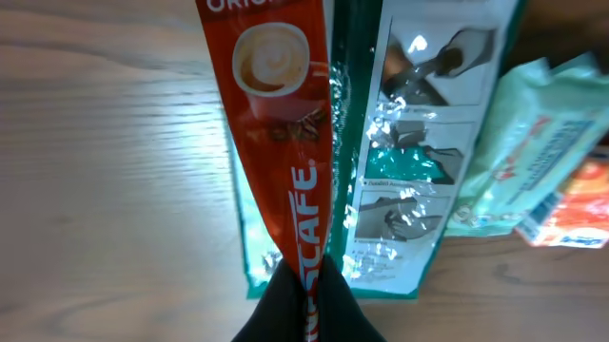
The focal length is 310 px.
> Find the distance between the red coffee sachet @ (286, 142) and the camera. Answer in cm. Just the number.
7.5
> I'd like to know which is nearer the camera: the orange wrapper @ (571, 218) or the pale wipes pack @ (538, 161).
pale wipes pack
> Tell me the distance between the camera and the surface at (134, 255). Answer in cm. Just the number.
22.6
